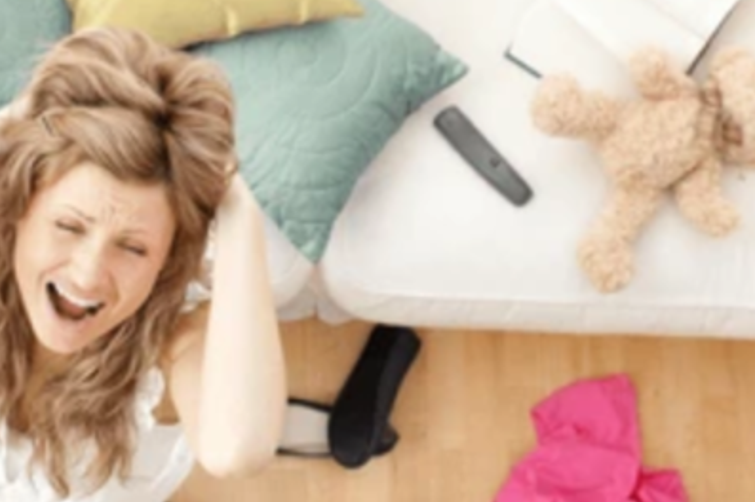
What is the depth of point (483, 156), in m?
2.33
